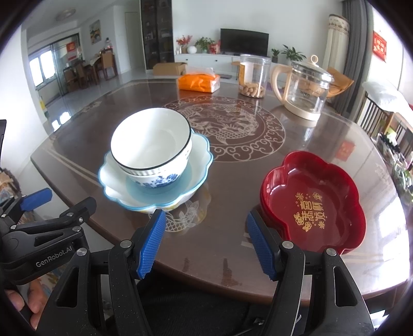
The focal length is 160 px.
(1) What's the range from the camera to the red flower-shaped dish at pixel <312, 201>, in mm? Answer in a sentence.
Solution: The range from the camera to the red flower-shaped dish at pixel <312, 201> is 201 millimetres.
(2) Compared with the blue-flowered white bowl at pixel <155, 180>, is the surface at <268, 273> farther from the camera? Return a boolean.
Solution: False
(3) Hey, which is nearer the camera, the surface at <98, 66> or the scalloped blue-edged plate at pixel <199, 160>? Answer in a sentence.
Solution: Between the surface at <98, 66> and the scalloped blue-edged plate at pixel <199, 160>, the one that comes first in depth is the scalloped blue-edged plate at pixel <199, 160>.
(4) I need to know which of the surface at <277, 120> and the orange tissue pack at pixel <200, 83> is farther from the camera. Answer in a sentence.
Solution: Of the surface at <277, 120> and the orange tissue pack at pixel <200, 83>, the more distant from the viewpoint is the orange tissue pack at pixel <200, 83>.
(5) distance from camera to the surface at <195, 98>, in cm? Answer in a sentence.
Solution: The distance between the lens and the surface at <195, 98> is 50.8 centimetres.
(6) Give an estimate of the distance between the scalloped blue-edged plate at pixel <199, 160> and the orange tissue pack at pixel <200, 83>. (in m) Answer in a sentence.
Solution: The scalloped blue-edged plate at pixel <199, 160> and the orange tissue pack at pixel <200, 83> are 0.414 metres apart.
